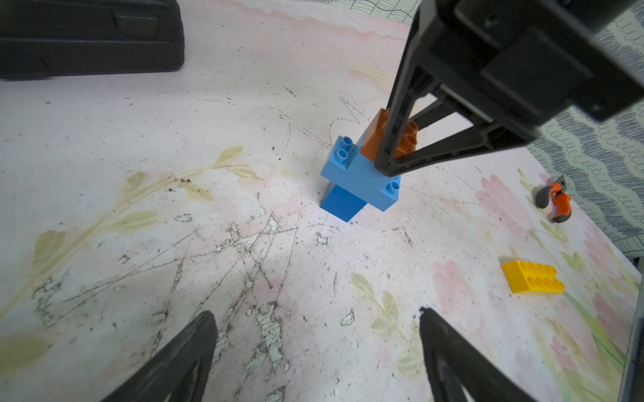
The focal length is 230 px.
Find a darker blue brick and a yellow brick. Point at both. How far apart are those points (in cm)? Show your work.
Darker blue brick: pixel (340, 203), depth ≈ 20.8 cm
Yellow brick: pixel (531, 277), depth ≈ 25.7 cm
Gap across the image ≈ 23.7 cm
Depth gap = 25.7 − 20.8 = 4.9 cm
Straight-line distance = √(gap across the image² + depth gap²) = √(23.7² + 4.9²) = 24.2 cm
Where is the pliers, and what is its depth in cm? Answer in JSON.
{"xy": [557, 202], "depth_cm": 40.8}
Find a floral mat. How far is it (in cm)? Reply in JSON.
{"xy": [139, 139], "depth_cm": 18.6}
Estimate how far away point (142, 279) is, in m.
0.143
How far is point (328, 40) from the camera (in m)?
0.401
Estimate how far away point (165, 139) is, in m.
0.195
